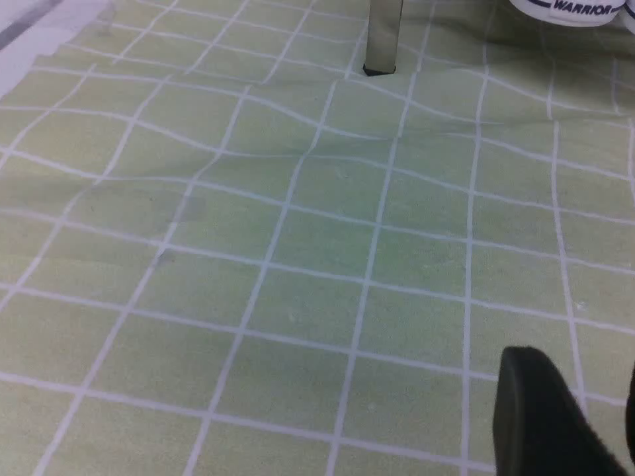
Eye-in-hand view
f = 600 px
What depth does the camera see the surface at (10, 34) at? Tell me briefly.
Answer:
Estimated at 0.419 metres.
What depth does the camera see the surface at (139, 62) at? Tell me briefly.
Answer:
Estimated at 0.405 metres.
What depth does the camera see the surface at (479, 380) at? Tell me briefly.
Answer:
Estimated at 0.245 metres.
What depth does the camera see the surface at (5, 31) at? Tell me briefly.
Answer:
Estimated at 0.421 metres.
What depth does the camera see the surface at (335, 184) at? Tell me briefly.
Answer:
Estimated at 0.323 metres.
